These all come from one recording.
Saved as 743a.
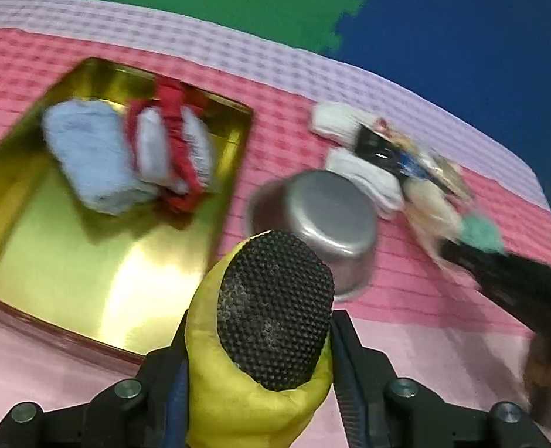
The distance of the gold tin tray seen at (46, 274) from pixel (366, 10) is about 0.56 m.
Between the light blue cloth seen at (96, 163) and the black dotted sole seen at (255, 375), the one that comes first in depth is the black dotted sole.
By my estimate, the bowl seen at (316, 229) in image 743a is 0.27 m from the camera.
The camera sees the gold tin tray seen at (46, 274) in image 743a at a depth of 0.21 m.
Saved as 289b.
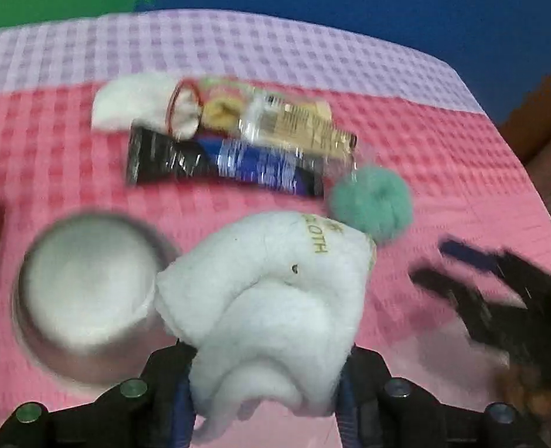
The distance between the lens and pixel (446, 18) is 0.52 m.
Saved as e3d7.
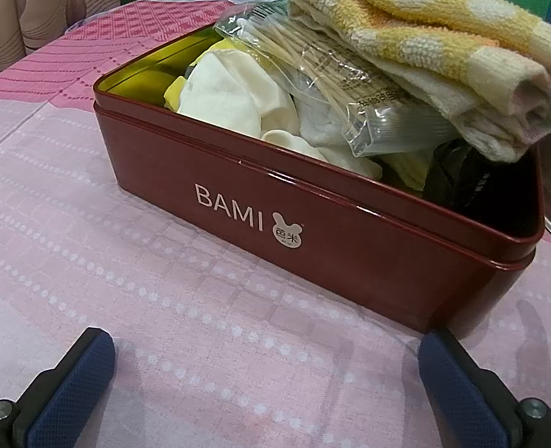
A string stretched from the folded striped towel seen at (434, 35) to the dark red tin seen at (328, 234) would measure 0.07 m.
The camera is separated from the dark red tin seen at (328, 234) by 0.11 m.
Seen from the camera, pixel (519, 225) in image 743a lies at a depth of 0.50 m.
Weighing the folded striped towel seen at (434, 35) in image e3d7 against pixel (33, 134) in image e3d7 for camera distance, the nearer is the folded striped towel seen at (434, 35) in image e3d7.
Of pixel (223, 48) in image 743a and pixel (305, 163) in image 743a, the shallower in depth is pixel (305, 163) in image 743a.
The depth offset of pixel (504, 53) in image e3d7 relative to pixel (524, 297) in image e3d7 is -0.05 m.
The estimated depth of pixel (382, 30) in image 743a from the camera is 0.51 m.
